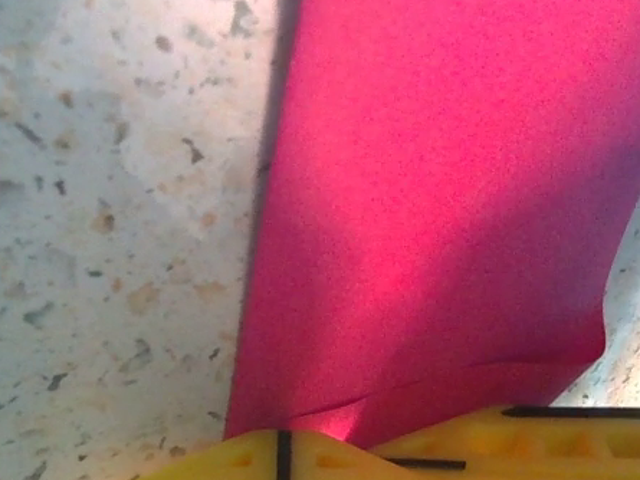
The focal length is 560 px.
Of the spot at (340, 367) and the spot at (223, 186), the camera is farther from the spot at (340, 367).
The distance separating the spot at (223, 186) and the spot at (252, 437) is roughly 0.040 meters.
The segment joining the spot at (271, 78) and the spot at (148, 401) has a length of 0.045 meters.
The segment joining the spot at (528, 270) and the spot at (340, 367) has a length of 0.045 meters.
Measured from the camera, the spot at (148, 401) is 0.074 meters away.
